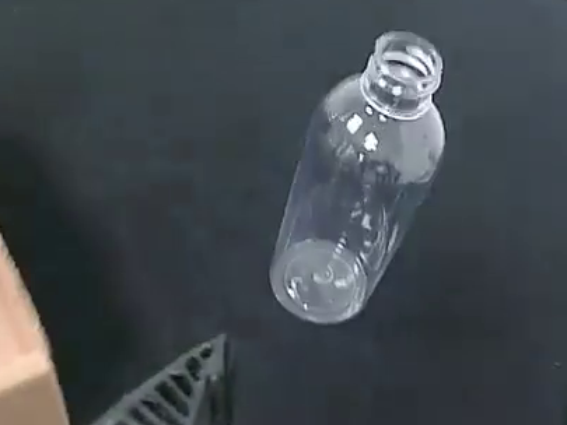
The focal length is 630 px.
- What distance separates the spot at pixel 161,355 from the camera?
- Close to 0.216 m.
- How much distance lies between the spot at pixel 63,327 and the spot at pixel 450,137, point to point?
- It's about 0.180 m.
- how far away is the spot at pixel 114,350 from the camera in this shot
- I'd say 0.216 m.
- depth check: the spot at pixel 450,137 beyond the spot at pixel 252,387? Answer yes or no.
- Yes
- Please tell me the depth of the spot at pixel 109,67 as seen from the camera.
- 0.287 m from the camera.
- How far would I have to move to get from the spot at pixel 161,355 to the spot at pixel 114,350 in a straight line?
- About 0.016 m apart.
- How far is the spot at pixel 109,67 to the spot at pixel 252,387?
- About 0.158 m.
